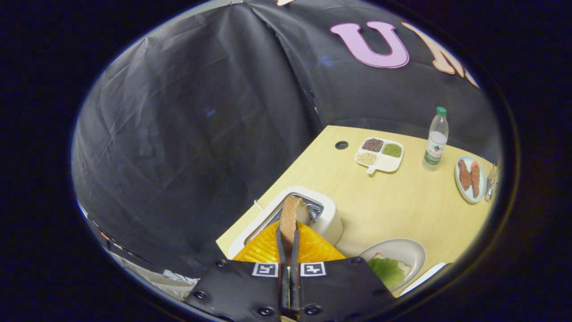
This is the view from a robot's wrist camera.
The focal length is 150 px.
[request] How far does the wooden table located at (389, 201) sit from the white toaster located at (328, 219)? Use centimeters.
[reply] 23.8 centimeters
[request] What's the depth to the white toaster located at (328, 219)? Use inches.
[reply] 7.5 inches
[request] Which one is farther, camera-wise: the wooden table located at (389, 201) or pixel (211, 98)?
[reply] Pixel (211, 98)
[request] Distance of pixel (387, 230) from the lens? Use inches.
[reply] 10.1 inches
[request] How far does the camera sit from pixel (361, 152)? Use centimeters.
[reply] 45.9 centimeters
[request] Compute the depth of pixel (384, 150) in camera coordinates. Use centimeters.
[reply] 43.0 centimeters
